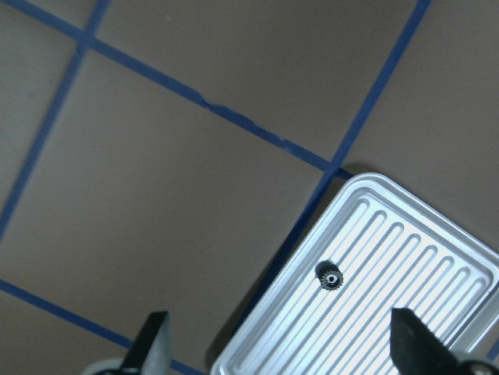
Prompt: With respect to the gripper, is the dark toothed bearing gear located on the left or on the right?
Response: Right.

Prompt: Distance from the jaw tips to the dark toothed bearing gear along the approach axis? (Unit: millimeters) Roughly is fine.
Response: 180 millimetres.

